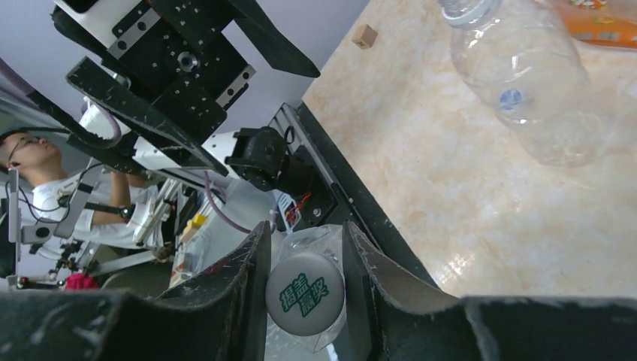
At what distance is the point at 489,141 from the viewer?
35.5 cm

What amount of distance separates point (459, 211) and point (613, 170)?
133 millimetres

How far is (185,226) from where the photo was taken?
1061mm

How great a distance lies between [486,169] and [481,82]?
163 millimetres

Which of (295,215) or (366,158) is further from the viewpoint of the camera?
(295,215)

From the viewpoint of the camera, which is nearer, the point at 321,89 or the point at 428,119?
the point at 428,119

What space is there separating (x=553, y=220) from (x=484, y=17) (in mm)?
195

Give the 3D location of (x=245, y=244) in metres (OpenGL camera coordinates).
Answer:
(-0.025, -0.021, -0.112)

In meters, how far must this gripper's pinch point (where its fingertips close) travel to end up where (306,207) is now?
0.412

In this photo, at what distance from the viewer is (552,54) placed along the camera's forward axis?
193 millimetres

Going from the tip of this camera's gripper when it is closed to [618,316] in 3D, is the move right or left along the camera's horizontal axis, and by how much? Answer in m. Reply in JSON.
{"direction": "right", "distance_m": 0.035}

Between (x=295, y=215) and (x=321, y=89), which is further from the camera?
(x=321, y=89)

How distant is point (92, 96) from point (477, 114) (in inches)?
14.84

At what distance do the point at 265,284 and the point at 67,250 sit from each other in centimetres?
343.2

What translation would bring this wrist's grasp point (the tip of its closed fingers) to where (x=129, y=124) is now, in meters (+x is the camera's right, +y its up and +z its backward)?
(-0.136, 0.063, -0.089)

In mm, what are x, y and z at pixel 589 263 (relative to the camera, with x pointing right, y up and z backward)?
(212, -63, -251)

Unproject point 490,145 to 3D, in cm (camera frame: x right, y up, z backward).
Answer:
(18.8, 4.0, -35.3)

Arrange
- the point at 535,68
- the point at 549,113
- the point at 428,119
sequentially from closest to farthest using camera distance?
the point at 535,68, the point at 549,113, the point at 428,119

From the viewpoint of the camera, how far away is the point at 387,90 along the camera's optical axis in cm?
52.7

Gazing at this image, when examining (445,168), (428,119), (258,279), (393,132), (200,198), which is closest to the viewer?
(258,279)

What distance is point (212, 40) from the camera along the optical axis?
0.254 metres

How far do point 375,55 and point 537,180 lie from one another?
0.383 m

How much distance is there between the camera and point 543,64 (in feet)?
0.637

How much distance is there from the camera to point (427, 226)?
376 mm

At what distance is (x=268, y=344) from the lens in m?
0.502

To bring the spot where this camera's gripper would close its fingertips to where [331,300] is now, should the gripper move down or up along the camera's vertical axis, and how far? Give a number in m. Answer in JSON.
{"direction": "down", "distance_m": 0.021}

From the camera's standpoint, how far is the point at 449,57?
1.472 feet
